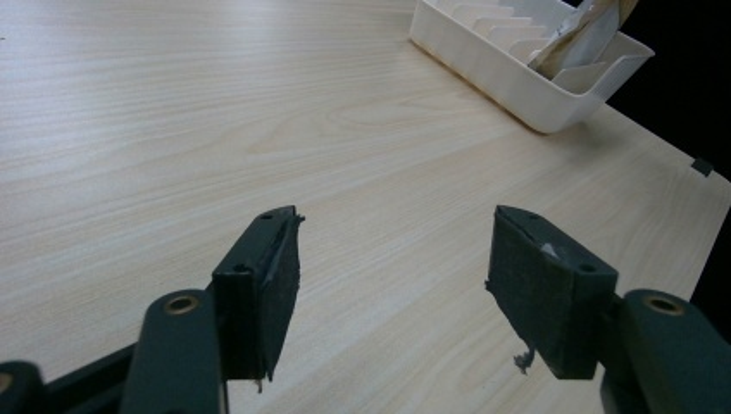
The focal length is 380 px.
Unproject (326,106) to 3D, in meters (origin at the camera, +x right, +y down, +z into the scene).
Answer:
(-0.032, -0.082, 0.303)

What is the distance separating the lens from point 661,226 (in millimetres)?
331

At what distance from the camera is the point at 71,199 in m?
0.177

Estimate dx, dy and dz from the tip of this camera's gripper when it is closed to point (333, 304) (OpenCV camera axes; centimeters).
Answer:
(-2.5, 4.0, 6.8)

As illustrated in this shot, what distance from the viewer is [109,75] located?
9.75 inches

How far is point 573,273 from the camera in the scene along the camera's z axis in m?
0.069

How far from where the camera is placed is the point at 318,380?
0.508ft

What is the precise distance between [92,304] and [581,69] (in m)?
0.434

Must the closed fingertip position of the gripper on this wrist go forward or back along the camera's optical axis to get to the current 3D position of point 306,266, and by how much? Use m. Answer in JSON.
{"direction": "forward", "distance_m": 0.078}

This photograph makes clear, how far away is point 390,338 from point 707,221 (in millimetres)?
378

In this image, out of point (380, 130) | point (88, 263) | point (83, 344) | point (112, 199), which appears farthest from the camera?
point (380, 130)

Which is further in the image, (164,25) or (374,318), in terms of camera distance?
(164,25)

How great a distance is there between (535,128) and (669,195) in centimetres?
15.5

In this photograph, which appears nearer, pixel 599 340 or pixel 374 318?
pixel 599 340

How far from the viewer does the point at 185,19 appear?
332 mm

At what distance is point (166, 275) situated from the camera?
16.6cm

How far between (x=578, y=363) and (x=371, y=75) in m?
0.337

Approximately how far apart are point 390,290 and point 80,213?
0.154 m

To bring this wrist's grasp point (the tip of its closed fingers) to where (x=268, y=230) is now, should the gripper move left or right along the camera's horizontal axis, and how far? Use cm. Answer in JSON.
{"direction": "left", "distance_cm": 3.2}

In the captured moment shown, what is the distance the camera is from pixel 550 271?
0.246 ft

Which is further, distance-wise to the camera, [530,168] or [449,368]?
[530,168]

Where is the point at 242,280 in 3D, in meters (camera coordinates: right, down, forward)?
(-0.022, 0.013, 0.067)

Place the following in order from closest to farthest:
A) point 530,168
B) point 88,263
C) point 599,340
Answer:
point 599,340 < point 88,263 < point 530,168

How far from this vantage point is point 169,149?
21.8 centimetres

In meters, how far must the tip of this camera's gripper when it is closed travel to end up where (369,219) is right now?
0.115

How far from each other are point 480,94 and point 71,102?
366 millimetres

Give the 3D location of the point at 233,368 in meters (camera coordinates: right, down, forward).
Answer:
(-0.025, 0.031, 0.072)
